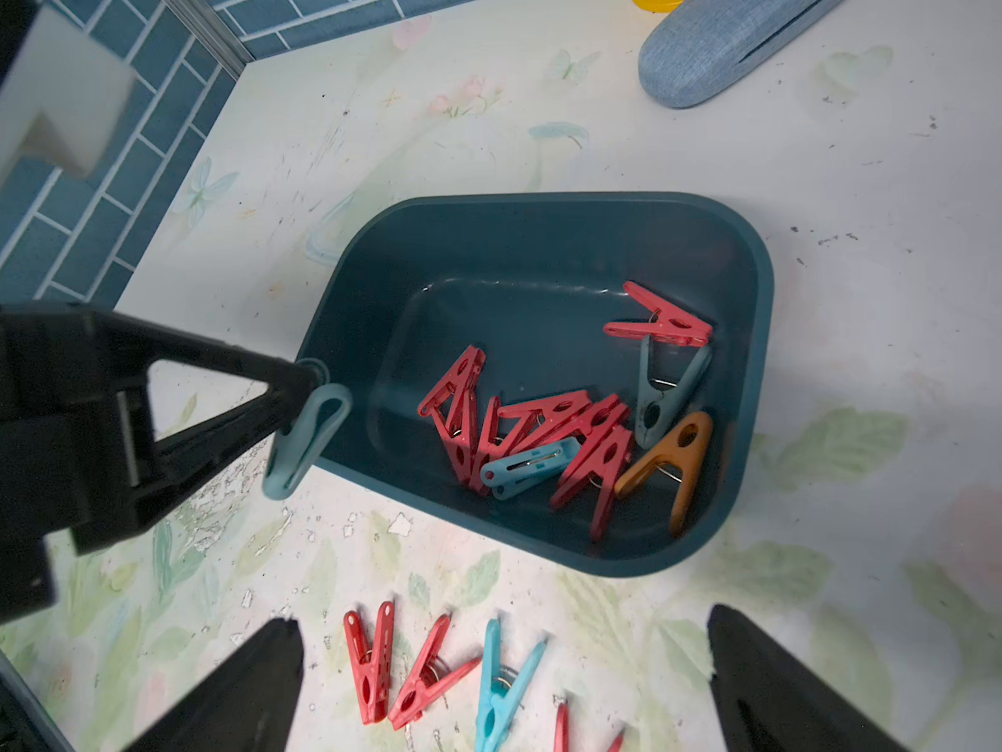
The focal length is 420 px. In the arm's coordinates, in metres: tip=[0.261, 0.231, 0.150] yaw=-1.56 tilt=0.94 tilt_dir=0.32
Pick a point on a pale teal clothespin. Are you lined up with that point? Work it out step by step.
Pale teal clothespin: at (501, 695)
Spot straight below the gripper: (602, 609)
Offset right in the image ≈ -0.052 m
Offset up in the image ≈ -0.037 m
Image right, in the arm's axes = (cos(yaw), sin(yaw)) = (cos(-1.56), sin(-1.56)) = (0.011, -1.000)
Image up, in the arm's axes = (-sin(yaw), cos(yaw)) = (1.000, 0.011)
Move = offset right × image right + offset up × image up = -0.052 × (0.011, -1.000) + (-0.037) × (1.000, 0.011) = (-0.038, 0.052) m
Goal = tip + move = (0.261, 0.231) + (-0.038, 0.052) = (0.223, 0.283) m
Distance to move = √((-0.038)² + 0.052²) = 0.064 m
Lined up (within 0.02 m)? 0.064 ≥ 0.02, so no
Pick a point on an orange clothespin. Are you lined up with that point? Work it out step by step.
Orange clothespin: at (681, 450)
Spot straight below the gripper: (602, 609)
Offset right in the image ≈ 0.048 m
Offset up in the image ≈ 0.066 m
Image right, in the arm's axes = (cos(yaw), sin(yaw)) = (cos(-1.56), sin(-1.56)) = (0.011, -1.000)
Image up, in the arm's axes = (-sin(yaw), cos(yaw)) = (1.000, 0.011)
Move = offset right × image right + offset up × image up = 0.048 × (0.011, -1.000) + 0.066 × (1.000, 0.011) = (0.067, -0.047) m
Goal = tip + move = (0.261, 0.231) + (0.067, -0.047) = (0.328, 0.184) m
Distance to move = √(0.067² + (-0.047)²) = 0.082 m
Lined up (within 0.02 m)? 0.082 ≥ 0.02, so no
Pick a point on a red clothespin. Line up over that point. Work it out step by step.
Red clothespin: at (421, 690)
Spot straight below the gripper: (602, 609)
Offset right in the image ≈ -0.096 m
Offset up in the image ≈ -0.038 m
Image right, in the arm's axes = (cos(yaw), sin(yaw)) = (cos(-1.56), sin(-1.56)) = (0.011, -1.000)
Image up, in the arm's axes = (-sin(yaw), cos(yaw)) = (1.000, 0.011)
Move = offset right × image right + offset up × image up = -0.096 × (0.011, -1.000) + (-0.038) × (1.000, 0.011) = (-0.039, 0.096) m
Goal = tip + move = (0.261, 0.231) + (-0.039, 0.096) = (0.222, 0.327) m
Distance to move = √((-0.039)² + 0.096²) = 0.104 m
Lined up before the move (within 0.02 m)? 0.104 ≥ 0.02, so no
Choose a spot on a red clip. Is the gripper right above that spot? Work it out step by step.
Red clip: at (676, 327)
Spot straight below the gripper: (602, 609)
Offset right in the image ≈ 0.055 m
Offset up in the image ≈ 0.134 m
Image right, in the arm's axes = (cos(yaw), sin(yaw)) = (cos(-1.56), sin(-1.56)) = (0.011, -1.000)
Image up, in the arm's axes = (-sin(yaw), cos(yaw)) = (1.000, 0.011)
Move = offset right × image right + offset up × image up = 0.055 × (0.011, -1.000) + 0.134 × (1.000, 0.011) = (0.135, -0.054) m
Goal = tip + move = (0.261, 0.231) + (0.135, -0.054) = (0.396, 0.177) m
Distance to move = √(0.135² + (-0.054)²) = 0.145 m
Lined up (within 0.02 m)? 0.145 ≥ 0.02, so no
